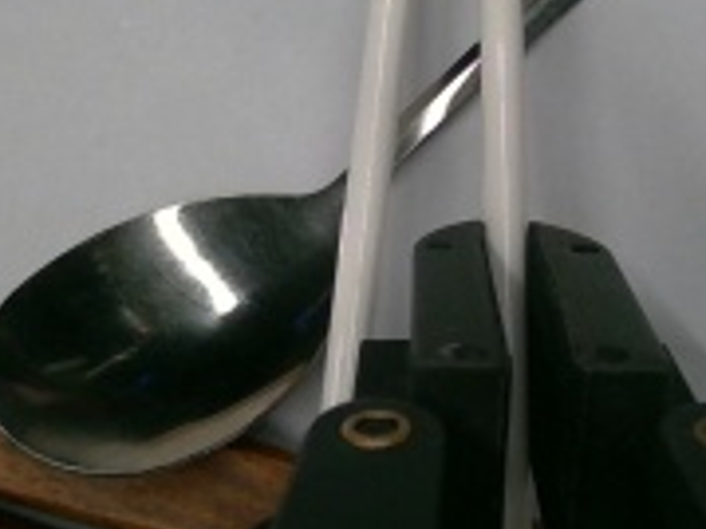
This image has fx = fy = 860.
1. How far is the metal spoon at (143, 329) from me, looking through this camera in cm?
10.5 cm
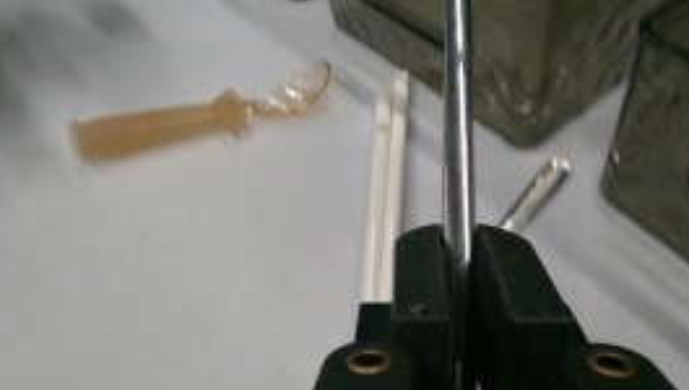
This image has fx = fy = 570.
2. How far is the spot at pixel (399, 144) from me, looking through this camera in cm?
25.5 cm
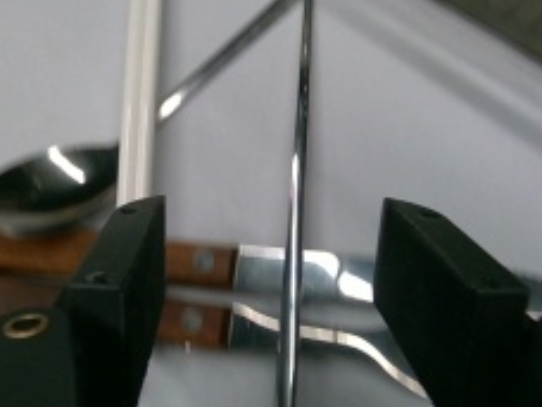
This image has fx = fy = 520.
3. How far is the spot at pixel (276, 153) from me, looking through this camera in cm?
17.7 cm
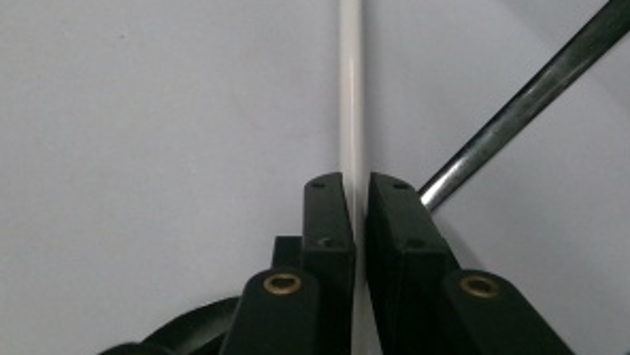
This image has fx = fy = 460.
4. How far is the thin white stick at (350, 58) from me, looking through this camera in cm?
13.6 cm
